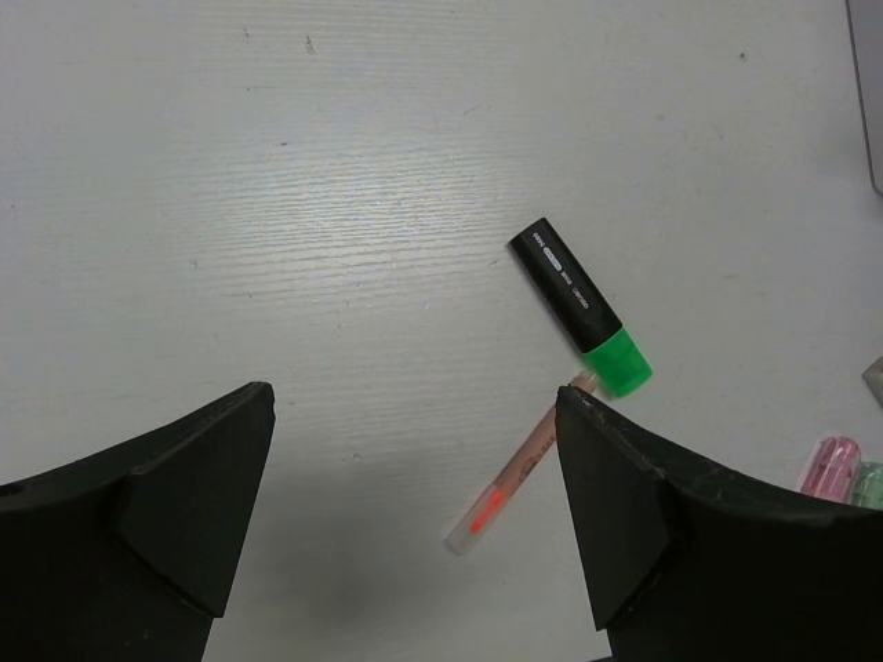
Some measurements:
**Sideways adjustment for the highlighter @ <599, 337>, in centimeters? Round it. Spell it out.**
Right by nine centimetres

